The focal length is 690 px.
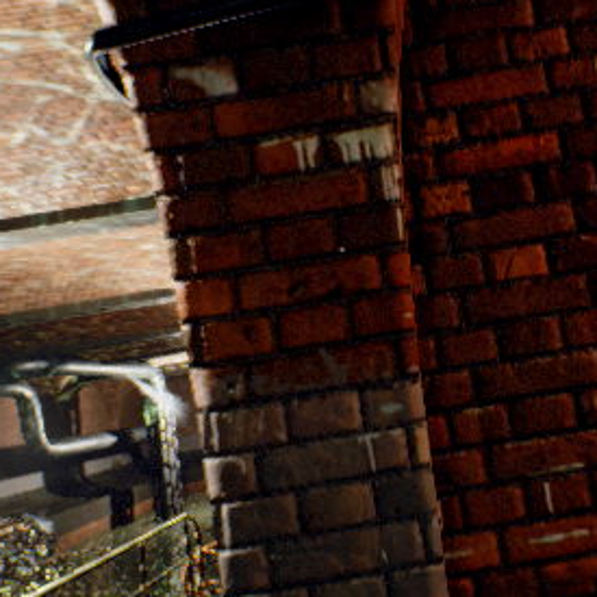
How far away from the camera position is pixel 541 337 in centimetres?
159

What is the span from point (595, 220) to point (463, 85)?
0.48m

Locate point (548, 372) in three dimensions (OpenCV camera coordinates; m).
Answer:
(0.60, 0.17, 1.57)

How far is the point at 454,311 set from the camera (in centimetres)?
163

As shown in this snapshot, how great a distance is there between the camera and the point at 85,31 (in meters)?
4.84

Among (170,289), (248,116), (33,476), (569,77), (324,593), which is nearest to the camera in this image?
(324,593)

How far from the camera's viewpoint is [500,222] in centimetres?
164

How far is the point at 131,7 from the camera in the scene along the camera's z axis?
5.10ft

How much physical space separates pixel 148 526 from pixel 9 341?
15.2 metres

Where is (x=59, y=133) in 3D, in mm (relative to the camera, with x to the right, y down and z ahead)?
(-1932, -1405, 6275)

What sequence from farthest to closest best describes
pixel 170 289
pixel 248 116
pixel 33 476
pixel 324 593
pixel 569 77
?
1. pixel 33 476
2. pixel 170 289
3. pixel 569 77
4. pixel 248 116
5. pixel 324 593

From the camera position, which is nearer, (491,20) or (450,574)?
(450,574)

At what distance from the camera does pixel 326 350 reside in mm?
1469

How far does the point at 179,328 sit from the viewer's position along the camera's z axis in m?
17.7

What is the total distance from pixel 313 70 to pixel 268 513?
930 millimetres

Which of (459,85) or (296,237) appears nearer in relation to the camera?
(296,237)

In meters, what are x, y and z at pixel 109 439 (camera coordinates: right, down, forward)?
(-6.49, 5.03, 27.09)

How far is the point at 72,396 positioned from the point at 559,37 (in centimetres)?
2949

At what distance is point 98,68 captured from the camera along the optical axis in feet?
5.42

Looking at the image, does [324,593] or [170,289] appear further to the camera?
[170,289]

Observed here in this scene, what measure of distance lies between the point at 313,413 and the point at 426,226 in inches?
21.2

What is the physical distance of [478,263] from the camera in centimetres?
164

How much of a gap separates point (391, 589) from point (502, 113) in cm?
113
